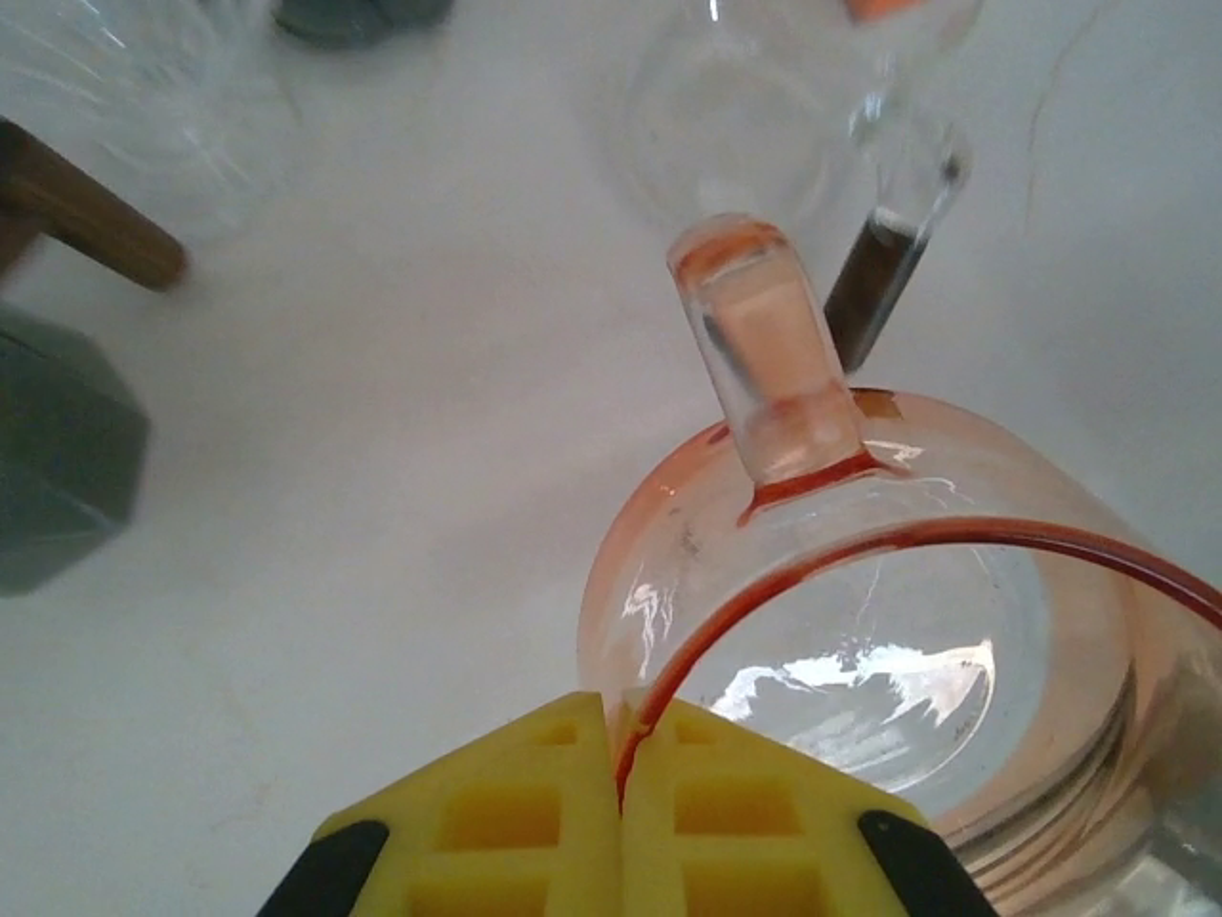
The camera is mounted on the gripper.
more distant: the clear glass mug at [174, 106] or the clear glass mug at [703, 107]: The clear glass mug at [703, 107]
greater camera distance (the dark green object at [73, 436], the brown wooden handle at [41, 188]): The dark green object
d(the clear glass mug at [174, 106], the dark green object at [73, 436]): 133 mm
